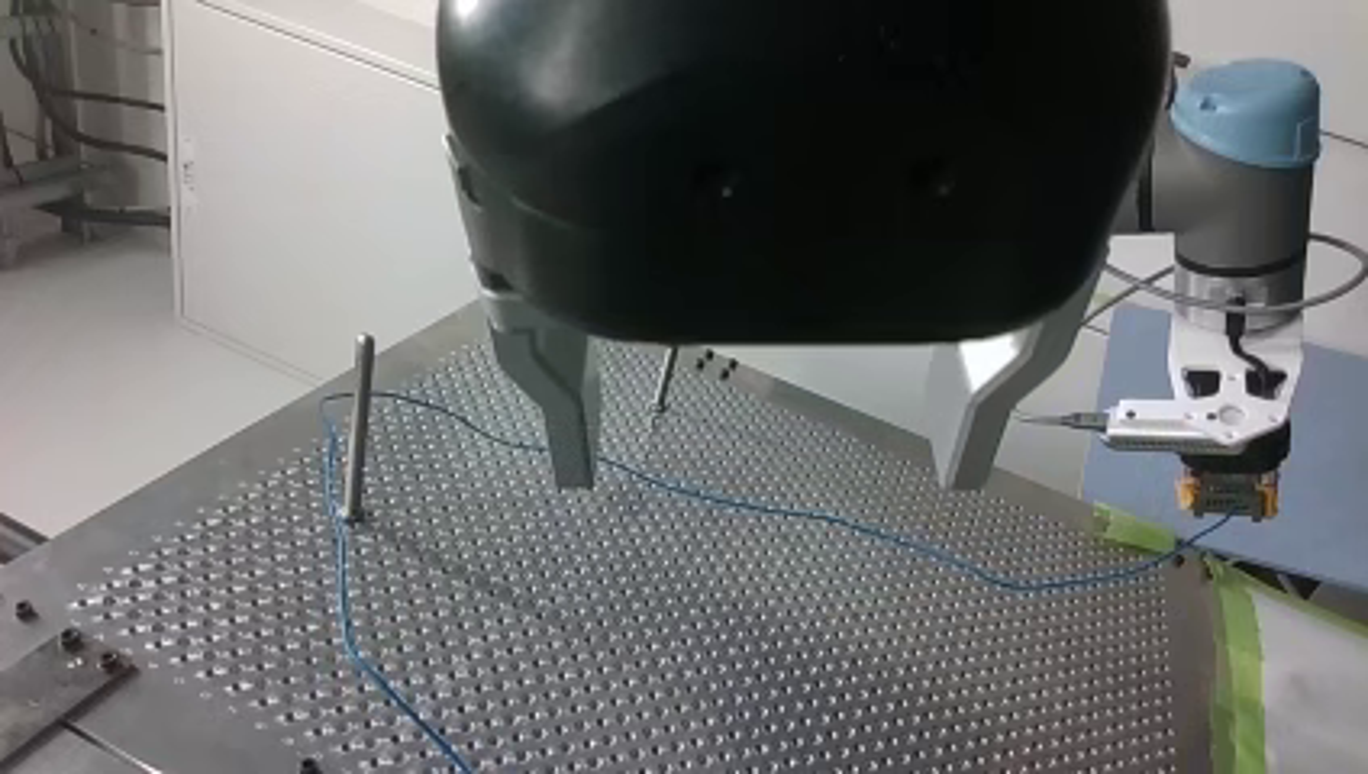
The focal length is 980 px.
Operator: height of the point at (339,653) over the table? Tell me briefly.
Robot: The point at (339,653) is 0.0 inches above the table.
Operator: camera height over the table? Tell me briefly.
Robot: The camera is 19.9 inches above the table.
